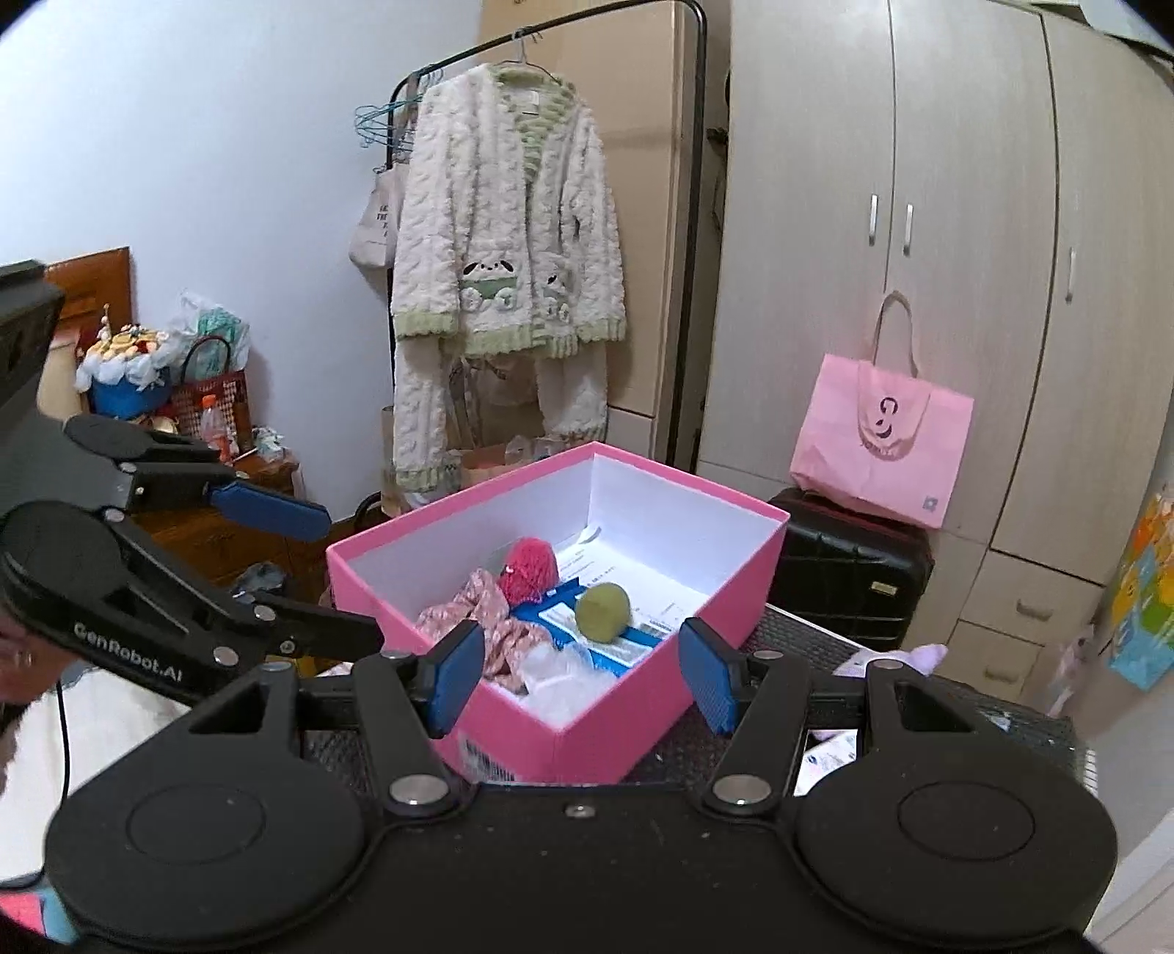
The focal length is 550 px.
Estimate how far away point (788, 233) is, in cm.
94.7
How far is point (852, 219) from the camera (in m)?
0.863
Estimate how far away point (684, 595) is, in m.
0.491
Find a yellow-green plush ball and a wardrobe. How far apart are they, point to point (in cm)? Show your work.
Yellow-green plush ball: at (605, 607), depth ≈ 40.2 cm
Wardrobe: at (976, 157), depth ≈ 66.4 cm
Gap in the image plane ≈ 104.1 cm
Depth gap = 66.4 - 40.2 = 26.2 cm
Total distance = sqrt(gap in the image plane^2 + depth gap^2) = sqrt(104.1^2 + 26.2^2) = 107.3 cm
